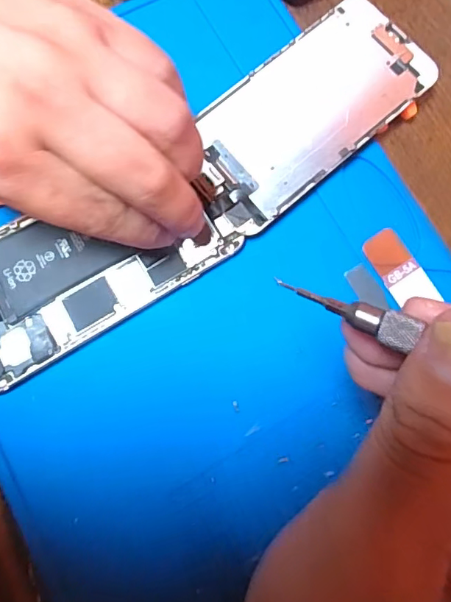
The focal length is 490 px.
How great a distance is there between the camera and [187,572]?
23.2cm

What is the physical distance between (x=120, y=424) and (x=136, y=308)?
0.052m

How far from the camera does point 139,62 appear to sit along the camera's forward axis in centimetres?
15.7

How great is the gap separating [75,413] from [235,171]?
5.20 inches

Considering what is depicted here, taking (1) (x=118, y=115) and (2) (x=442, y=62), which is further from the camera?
(2) (x=442, y=62)

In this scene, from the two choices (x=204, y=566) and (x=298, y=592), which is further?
(x=204, y=566)

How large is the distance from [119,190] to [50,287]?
0.083 metres

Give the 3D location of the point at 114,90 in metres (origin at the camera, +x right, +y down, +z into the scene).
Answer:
(-0.038, -0.071, 0.150)

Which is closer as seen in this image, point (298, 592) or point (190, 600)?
point (298, 592)

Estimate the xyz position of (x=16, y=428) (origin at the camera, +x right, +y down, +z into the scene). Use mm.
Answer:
(-91, 51, 225)

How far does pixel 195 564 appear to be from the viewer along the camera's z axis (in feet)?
0.761

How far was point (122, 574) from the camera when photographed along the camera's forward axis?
0.758ft

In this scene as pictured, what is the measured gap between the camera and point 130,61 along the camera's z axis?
15.6 cm

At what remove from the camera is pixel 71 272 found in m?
0.225

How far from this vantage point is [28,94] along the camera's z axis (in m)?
0.139

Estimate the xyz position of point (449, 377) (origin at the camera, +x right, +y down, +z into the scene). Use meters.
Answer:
(0.048, 0.014, 0.113)

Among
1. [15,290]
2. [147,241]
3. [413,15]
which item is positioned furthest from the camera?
[413,15]

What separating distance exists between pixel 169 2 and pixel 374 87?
120mm

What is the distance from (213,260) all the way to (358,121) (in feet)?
0.327

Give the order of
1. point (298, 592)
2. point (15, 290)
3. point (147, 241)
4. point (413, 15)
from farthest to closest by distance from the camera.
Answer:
point (413, 15)
point (15, 290)
point (147, 241)
point (298, 592)

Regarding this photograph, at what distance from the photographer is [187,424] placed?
0.774 ft

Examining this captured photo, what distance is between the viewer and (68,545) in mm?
228

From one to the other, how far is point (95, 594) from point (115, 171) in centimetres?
17.7
